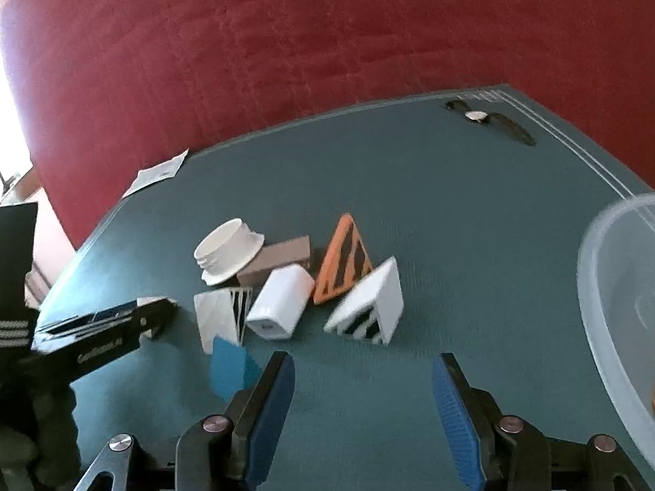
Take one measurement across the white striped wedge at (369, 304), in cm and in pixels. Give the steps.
Actual size ~ 5.0 cm
Edge pixels: (355, 339), (389, 257)
Apparent size = sqrt((389 - 355)**2 + (339 - 257)**2) = 89 px
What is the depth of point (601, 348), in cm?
11.5
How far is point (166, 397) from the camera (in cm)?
18.5
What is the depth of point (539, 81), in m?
0.487
